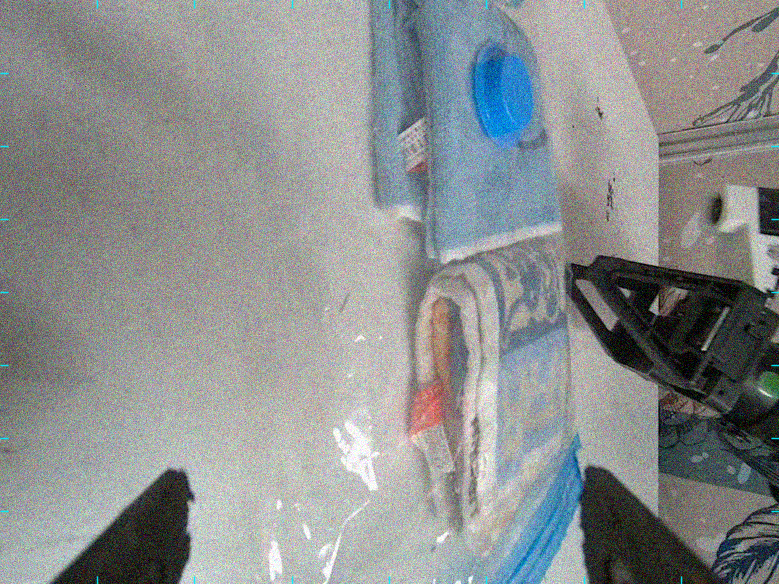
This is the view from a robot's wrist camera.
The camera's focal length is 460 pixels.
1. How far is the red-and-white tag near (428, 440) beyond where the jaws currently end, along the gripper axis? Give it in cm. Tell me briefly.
About 9.4 cm.
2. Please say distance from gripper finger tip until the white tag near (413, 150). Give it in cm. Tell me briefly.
Approximately 14.9 cm.
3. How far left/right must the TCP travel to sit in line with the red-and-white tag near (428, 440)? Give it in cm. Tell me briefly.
2.3 cm to the right.
